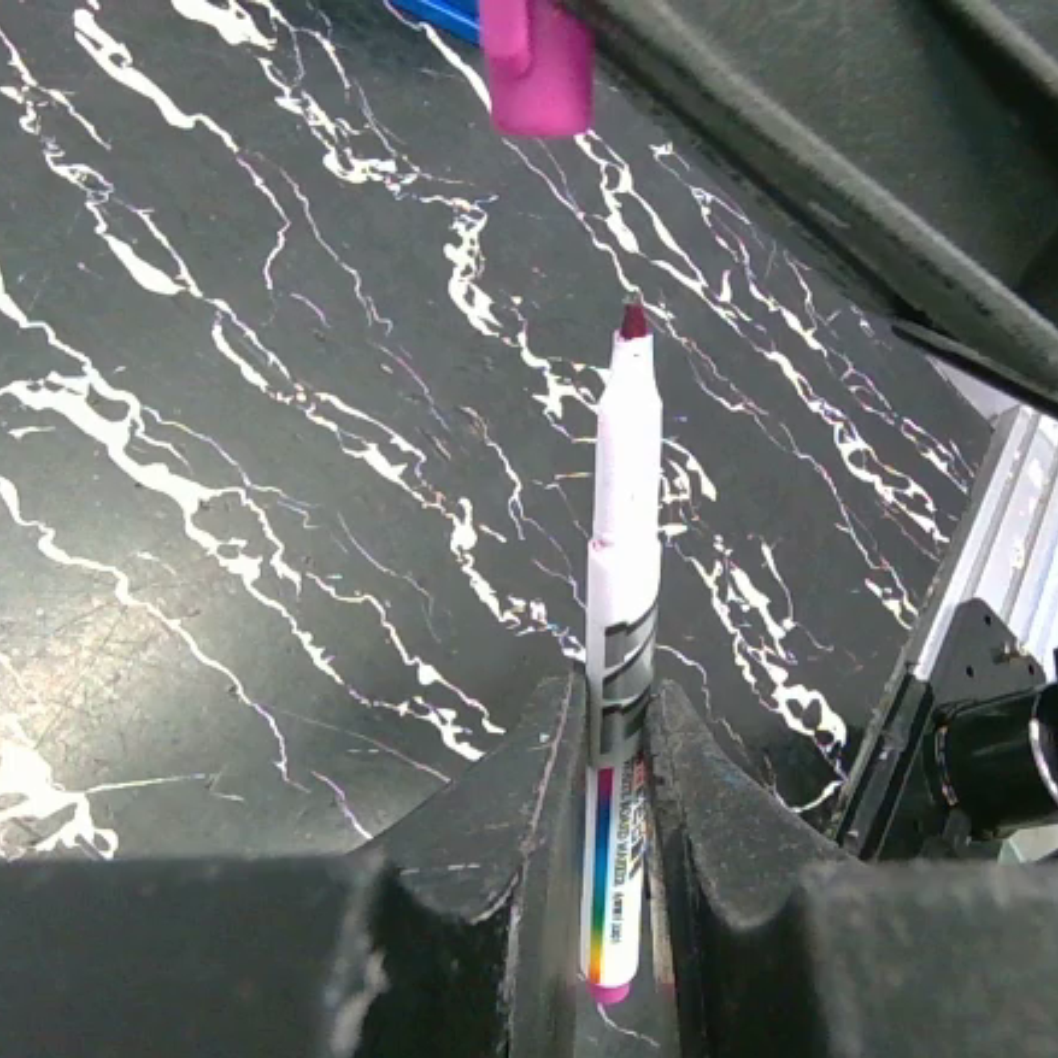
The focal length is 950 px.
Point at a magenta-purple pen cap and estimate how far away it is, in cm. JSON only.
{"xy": [538, 49], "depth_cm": 9.3}
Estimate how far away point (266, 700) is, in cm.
29.2
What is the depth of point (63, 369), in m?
0.290
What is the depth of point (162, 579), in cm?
28.6
